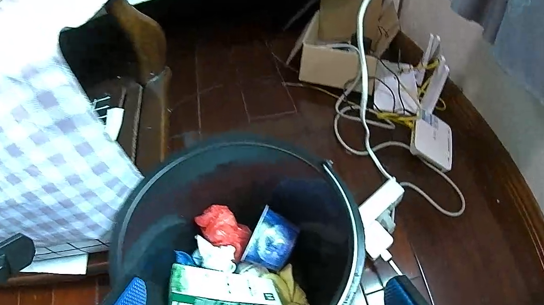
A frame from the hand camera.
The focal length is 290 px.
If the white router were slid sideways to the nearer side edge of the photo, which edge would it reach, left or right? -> right
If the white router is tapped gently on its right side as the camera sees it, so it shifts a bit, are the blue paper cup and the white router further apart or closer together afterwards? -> closer together
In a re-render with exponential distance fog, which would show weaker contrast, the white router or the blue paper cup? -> the white router
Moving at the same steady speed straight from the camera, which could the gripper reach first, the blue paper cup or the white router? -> the blue paper cup
